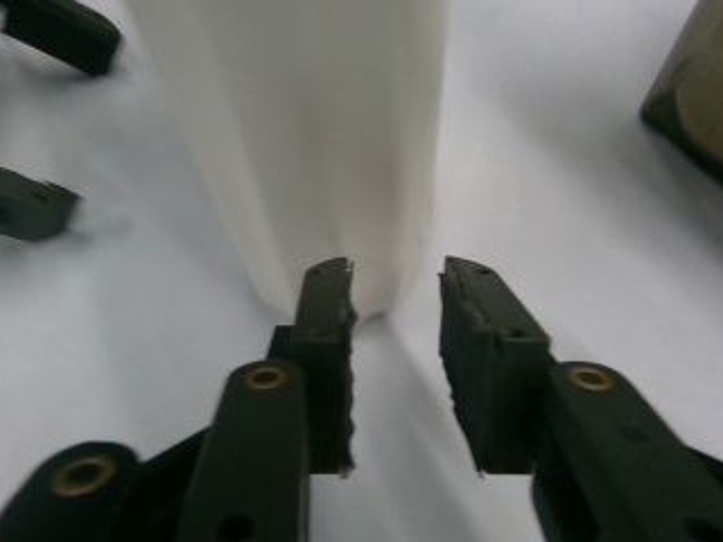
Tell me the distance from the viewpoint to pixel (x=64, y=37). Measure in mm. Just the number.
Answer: 191
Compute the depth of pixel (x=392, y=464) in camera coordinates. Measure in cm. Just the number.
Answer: 12.3
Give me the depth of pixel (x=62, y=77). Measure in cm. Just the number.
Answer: 21.0
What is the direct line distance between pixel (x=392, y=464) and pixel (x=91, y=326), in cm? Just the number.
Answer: 9.9
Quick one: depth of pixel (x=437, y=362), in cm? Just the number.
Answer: 13.5
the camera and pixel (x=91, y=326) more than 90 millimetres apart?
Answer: yes
